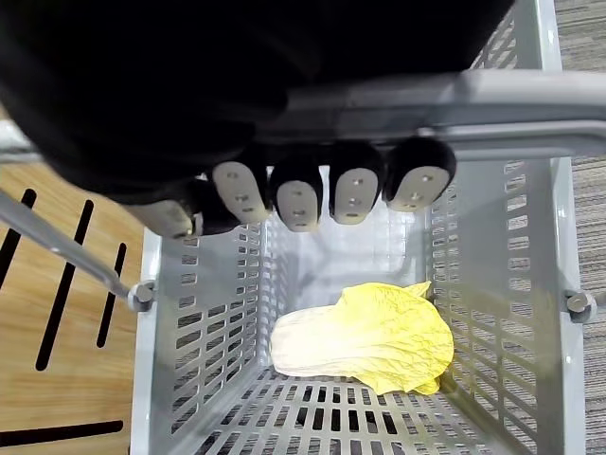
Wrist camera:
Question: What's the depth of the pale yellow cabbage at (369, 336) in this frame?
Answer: Approx. 300 mm.

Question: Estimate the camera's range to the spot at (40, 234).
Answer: Approx. 125 mm.

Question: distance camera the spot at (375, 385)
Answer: Approx. 276 mm.

